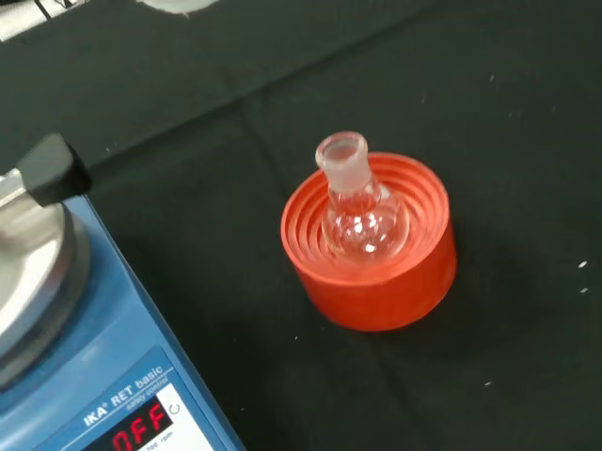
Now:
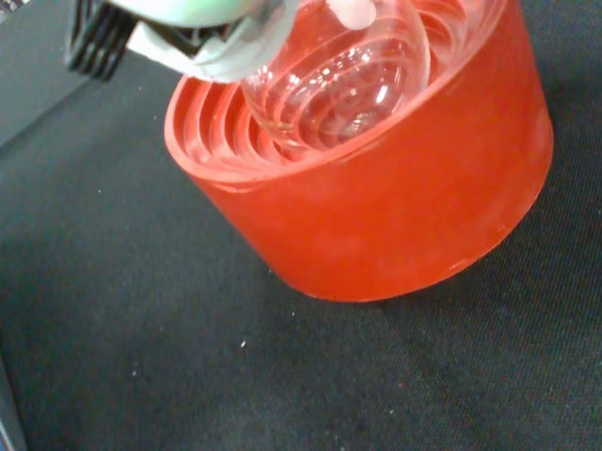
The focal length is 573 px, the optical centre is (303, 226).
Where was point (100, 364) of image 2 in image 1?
[214, 331]
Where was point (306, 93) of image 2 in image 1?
[351, 236]
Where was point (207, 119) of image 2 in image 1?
[298, 228]
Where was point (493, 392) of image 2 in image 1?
[408, 380]
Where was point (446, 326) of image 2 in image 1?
[394, 349]
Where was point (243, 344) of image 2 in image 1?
[296, 337]
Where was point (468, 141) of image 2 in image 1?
[419, 282]
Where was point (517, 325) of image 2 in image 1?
[423, 355]
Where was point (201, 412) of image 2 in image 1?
[275, 367]
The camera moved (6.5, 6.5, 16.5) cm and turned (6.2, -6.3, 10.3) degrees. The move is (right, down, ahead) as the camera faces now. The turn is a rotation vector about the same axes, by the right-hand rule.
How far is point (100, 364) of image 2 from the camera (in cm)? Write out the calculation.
Match in image 1: (214, 331)
Lens distortion: small
Corrected for the turn = (214, 331) rotated by (-6.2, 6.3, -10.3) degrees = (302, 404)
Shift in x = 302 - 100 = 202 px
Pixels from centre = 302 - 303 = -1 px
Depth = (focal length * move right - pixels from centre * move ahead) / shift = (573 * 6.5 - (-1) * 16.5) / 202 = (3724.5 - (-16.5)) / 202 = 3741 / 202 = 18.5 cm
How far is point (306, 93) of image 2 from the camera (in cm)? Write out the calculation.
Match in image 1: (351, 236)
Lens distortion: small
Corrected for the turn = (351, 236) rotated by (-6.2, 6.3, -10.3) degrees = (422, 284)
Shift in y = 284 - 93 = 191 px
Pixels from centre = 284 - 226 = 58 px
Depth = (focal length * move down - pixels from centre * move ahead) / shift = (573 * 6.5 - 58 * 16.5) / 191 = (3724.5 - 957) / 191 = 2767.5 / 191 = 14.5 cm
